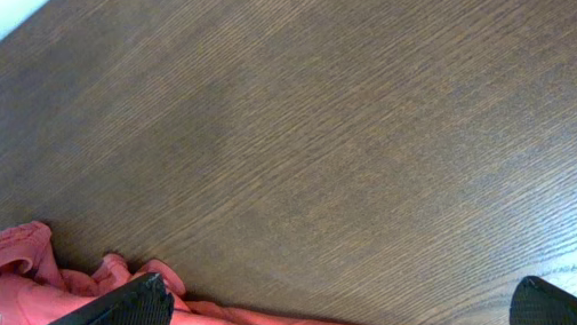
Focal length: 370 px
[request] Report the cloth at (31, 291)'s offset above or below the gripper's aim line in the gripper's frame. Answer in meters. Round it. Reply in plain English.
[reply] The up/down move of the end effector in its own frame that lines it up with the cloth at (31, 291) is 0.14 m down.
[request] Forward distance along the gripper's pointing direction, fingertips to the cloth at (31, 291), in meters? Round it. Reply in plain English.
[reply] The along-axis distance from the fingertips to the cloth at (31, 291) works out to 0.14 m.
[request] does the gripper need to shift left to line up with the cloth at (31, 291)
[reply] yes
